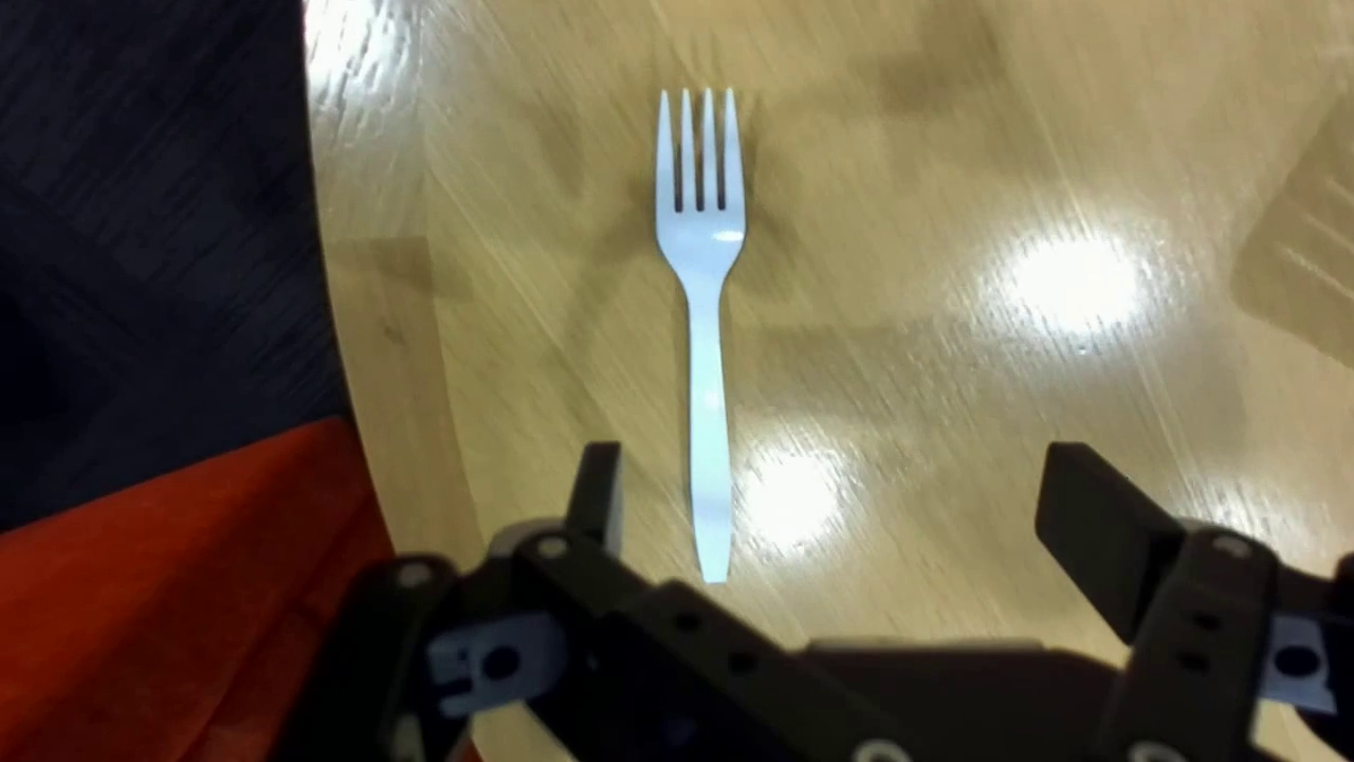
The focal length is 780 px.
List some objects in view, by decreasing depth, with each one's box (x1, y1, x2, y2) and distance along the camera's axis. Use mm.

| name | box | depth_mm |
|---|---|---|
| red cushioned chair | [0, 419, 392, 762] | 413 |
| white plastic fork | [656, 89, 746, 583] | 224 |

